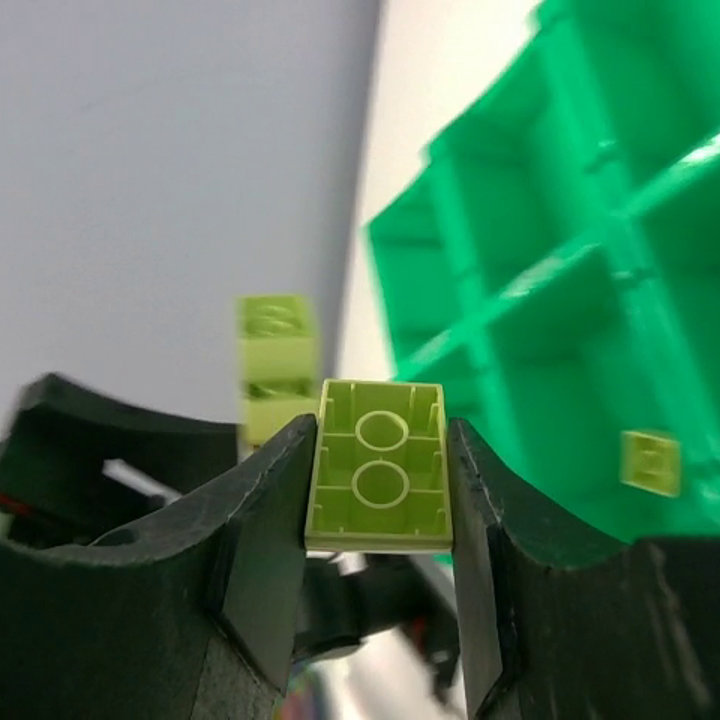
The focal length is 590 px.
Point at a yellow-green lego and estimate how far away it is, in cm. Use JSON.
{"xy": [380, 476], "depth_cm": 13.7}
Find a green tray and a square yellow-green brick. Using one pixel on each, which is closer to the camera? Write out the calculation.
Green tray: pixel (582, 258), depth ≈ 29.5 cm
Square yellow-green brick: pixel (650, 453), depth ≈ 33.0 cm
Depths: 29.5 < 33.0
Closer to the camera: green tray
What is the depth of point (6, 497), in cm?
23.7
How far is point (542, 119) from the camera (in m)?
0.427
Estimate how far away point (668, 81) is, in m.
0.320
